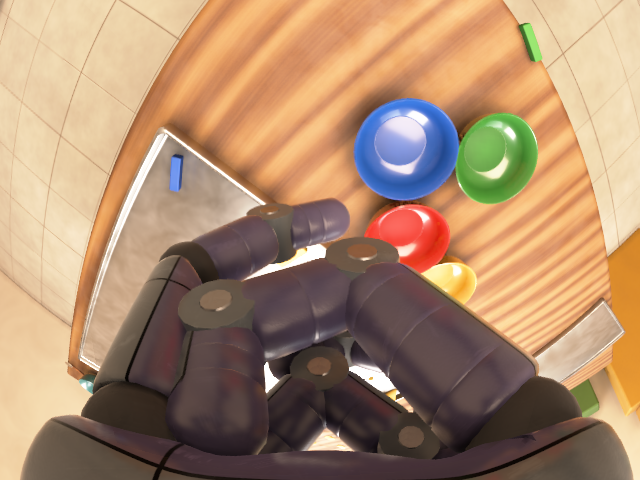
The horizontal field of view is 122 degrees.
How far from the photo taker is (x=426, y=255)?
16.30 inches

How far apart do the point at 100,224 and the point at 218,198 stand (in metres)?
0.247

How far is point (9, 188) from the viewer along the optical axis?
3.710 feet

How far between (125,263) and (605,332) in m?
1.318

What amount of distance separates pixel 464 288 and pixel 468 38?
0.372 m

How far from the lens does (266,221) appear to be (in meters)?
0.110

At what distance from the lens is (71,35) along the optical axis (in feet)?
2.383

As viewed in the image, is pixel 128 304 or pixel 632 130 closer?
pixel 128 304

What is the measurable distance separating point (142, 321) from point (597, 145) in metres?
1.724

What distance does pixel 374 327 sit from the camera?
62 millimetres

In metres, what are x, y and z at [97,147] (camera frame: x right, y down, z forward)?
(-0.997, -0.415, 1.043)

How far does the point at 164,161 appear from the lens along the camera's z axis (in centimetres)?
35.2

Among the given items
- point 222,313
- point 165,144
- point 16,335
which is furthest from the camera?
point 16,335

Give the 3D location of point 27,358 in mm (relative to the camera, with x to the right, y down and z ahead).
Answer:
(-2334, 946, 1440)

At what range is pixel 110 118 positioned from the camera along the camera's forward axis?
3.188 ft

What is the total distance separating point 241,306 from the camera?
6.4 cm

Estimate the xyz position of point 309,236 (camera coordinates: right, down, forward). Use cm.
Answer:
(-0.4, -0.1, 12.1)

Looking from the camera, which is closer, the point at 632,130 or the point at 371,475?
the point at 371,475

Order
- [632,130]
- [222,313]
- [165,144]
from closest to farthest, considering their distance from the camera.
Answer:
1. [222,313]
2. [165,144]
3. [632,130]

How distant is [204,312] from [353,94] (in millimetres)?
315

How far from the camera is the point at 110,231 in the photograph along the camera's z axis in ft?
1.412

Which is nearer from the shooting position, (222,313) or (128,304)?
(222,313)

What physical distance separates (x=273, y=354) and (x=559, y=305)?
75.0 centimetres
